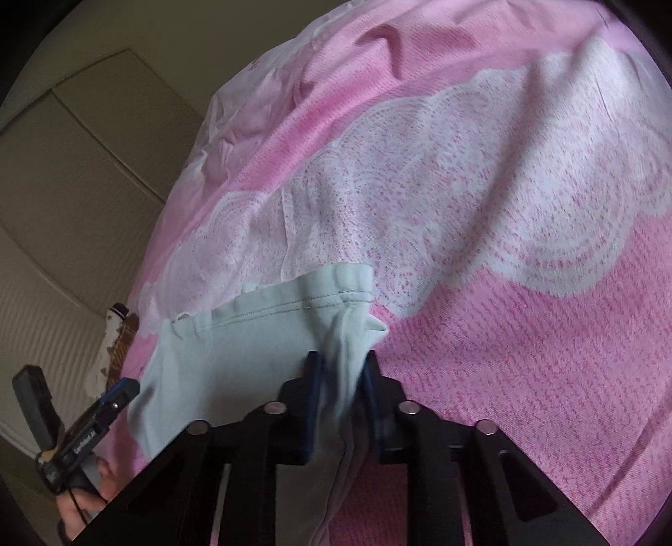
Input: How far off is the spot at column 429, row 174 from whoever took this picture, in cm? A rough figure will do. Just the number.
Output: 11
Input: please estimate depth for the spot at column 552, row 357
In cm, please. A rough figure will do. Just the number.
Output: 6
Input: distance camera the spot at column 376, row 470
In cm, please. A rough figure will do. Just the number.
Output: 9
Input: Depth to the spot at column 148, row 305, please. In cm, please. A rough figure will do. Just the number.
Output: 44
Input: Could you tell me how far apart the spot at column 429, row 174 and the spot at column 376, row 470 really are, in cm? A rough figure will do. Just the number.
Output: 13
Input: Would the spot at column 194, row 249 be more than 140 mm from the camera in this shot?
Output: yes
